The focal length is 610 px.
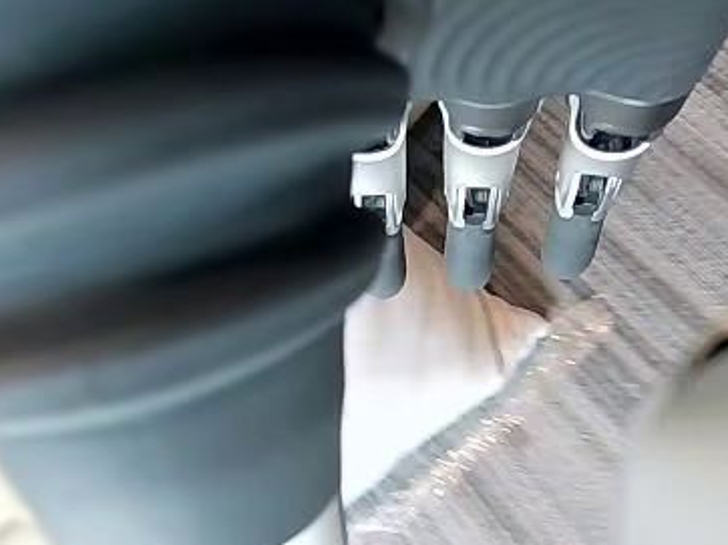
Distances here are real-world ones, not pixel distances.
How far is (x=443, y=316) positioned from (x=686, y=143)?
26.7 cm

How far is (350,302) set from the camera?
0.07m

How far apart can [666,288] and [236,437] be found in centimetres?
54.8

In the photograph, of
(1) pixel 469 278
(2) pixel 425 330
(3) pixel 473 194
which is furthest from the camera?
(2) pixel 425 330

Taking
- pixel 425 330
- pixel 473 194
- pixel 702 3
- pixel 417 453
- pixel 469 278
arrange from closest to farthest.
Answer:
pixel 702 3
pixel 473 194
pixel 469 278
pixel 425 330
pixel 417 453

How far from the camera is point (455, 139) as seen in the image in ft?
0.48

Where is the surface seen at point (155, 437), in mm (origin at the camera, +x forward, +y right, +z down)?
(57, -19, 15)

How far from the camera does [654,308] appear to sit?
532 mm

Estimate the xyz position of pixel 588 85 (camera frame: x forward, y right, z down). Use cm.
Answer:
(9.1, 3.3, -2.8)

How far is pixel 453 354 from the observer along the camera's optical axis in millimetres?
568

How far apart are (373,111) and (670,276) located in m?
0.54

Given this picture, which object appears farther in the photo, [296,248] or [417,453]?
[417,453]

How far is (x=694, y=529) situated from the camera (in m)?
0.09

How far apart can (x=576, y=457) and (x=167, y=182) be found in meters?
0.58

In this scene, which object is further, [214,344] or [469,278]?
[469,278]

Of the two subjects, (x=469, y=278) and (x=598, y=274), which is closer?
(x=469, y=278)

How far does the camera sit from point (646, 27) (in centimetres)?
8.1

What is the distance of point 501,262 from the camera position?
62.0 cm

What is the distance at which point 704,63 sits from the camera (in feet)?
0.33

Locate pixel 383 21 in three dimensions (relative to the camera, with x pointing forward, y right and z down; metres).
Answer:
(0.062, 0.002, -0.024)

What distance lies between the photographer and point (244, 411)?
0.197 feet

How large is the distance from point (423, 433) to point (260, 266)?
1.928 feet
